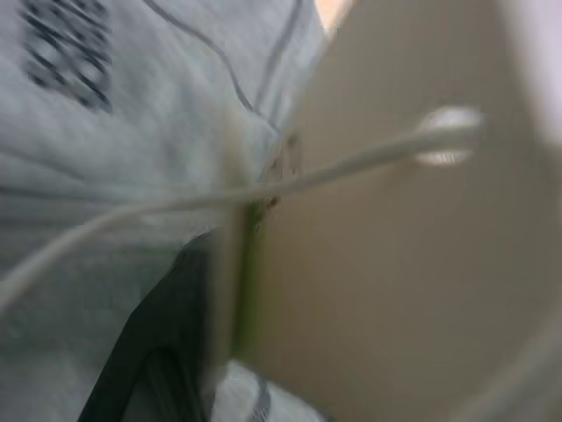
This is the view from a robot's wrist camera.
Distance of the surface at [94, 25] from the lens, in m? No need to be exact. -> Approx. 0.09 m
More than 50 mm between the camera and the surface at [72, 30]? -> Yes
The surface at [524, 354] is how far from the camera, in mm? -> Approx. 40 mm
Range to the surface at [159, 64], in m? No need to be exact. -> Approx. 0.11 m
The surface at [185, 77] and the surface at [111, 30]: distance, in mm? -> Approx. 32 mm
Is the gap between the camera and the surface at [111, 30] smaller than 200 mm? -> Yes
